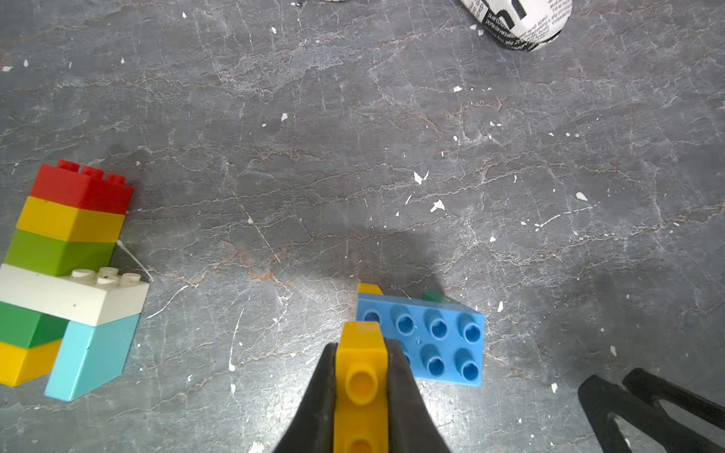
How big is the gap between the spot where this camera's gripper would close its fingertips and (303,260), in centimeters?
9.8

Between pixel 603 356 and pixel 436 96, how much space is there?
0.214m

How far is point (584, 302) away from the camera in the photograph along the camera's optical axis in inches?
7.23

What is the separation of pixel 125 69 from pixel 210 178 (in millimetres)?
107

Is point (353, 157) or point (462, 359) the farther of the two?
point (353, 157)

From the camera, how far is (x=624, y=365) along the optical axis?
0.179 metres

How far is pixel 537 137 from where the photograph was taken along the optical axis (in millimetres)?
198

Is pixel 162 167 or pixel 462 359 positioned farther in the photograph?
pixel 162 167

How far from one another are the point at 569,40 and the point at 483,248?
0.179m

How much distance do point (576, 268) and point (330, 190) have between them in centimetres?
18.8

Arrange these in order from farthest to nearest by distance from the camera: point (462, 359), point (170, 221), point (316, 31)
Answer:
point (316, 31) → point (170, 221) → point (462, 359)

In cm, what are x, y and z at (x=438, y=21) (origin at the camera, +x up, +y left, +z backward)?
(14.9, -6.3, -20.7)

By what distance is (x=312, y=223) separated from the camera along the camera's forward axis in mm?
184

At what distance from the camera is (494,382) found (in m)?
0.175

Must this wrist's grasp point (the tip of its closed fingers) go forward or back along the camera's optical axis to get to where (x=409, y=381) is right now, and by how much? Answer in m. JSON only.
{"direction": "back", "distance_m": 0.023}

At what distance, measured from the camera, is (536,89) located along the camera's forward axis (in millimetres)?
203

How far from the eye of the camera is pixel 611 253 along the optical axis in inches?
7.42

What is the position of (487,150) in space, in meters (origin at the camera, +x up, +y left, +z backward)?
(0.048, -0.097, -0.195)

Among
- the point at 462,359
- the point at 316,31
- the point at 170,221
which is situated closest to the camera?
the point at 462,359

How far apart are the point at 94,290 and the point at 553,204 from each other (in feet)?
1.005

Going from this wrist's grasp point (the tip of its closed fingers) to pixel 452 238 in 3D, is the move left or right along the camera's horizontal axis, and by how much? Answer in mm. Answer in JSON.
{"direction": "right", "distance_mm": 67}

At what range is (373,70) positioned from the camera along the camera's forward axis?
20.0 cm

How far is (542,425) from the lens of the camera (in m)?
0.173

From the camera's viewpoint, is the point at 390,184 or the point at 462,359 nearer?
the point at 462,359

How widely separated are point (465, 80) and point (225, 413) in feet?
0.931

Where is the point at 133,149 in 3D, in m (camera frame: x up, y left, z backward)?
(0.046, 0.169, -0.187)

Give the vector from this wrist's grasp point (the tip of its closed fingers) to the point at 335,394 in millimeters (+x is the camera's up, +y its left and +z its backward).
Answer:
(3, 8, 23)
